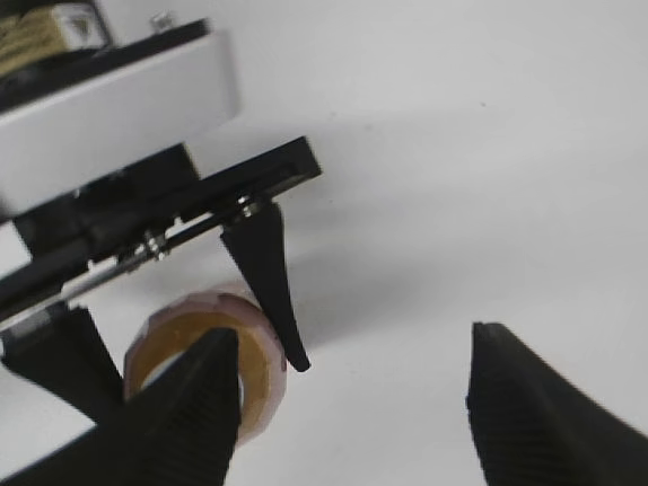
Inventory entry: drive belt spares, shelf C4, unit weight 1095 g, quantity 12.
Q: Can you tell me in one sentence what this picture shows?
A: A robot gripper with black fingers is reaching around a roll of tape on a plain white surface, with the dark fingers of the camera's own gripper at the bottom edge.
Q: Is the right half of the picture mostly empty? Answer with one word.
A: Yes
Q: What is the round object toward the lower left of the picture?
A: A roll of tape
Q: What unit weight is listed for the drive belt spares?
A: 1095 g
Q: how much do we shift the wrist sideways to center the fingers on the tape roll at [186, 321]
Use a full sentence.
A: Measured sideways from the fingers, the position of the tape roll at [186, 321] is 6.5 cm left.
